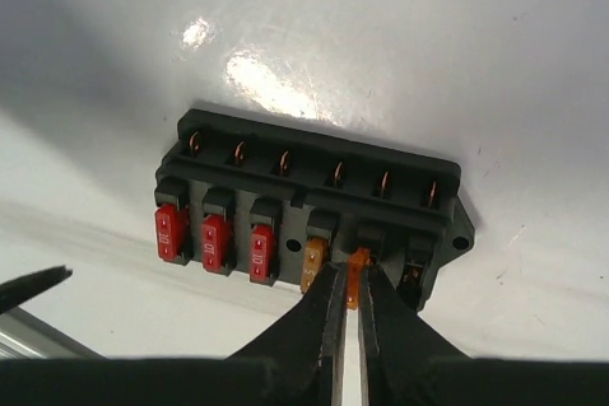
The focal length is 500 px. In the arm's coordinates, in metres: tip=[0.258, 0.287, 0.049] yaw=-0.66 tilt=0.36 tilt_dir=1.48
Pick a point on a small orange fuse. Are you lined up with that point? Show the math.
Small orange fuse: at (359, 259)
Spot straight below the gripper: (348, 257)
Offset right in the image: about 0.005 m
Offset up in the image: about 0.005 m
Image right, in the arm's axes = (cos(yaw), sin(yaw)) = (cos(-0.66), sin(-0.66)) = (0.790, -0.613)
Image up, in the arm's axes = (-sin(yaw), cos(yaw)) = (0.613, 0.790)
Move = offset right * image right + offset up * image up = 0.005 * (0.790, -0.613) + 0.005 * (0.613, 0.790) = (0.007, 0.001) m
New position = tip + move = (0.258, 0.287) + (0.007, 0.001) = (0.265, 0.288) m
Length of the move = sqrt(0.007^2 + 0.001^2) = 0.007 m
Lined up (within 0.02 m)? 0.007 < 0.02, so yes
